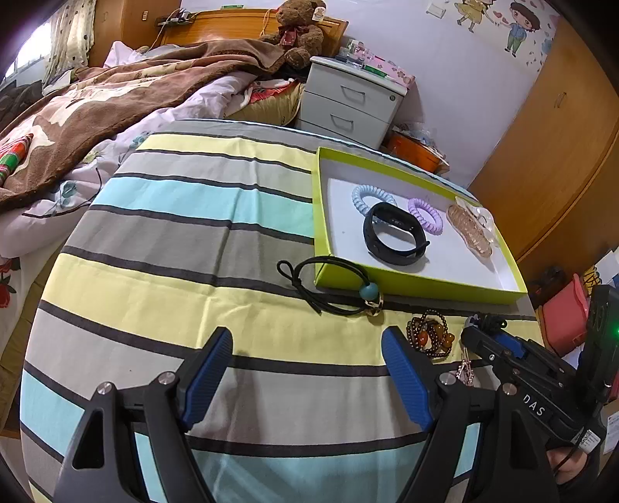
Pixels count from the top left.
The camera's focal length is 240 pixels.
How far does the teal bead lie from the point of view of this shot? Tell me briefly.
About 151 millimetres.
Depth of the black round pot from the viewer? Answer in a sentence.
I don't see a black round pot.
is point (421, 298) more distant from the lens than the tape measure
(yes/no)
There isn't a tape measure in this view.
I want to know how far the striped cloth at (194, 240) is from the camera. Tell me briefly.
Approximately 163 millimetres.
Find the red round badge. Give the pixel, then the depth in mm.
I can't see the red round badge here.
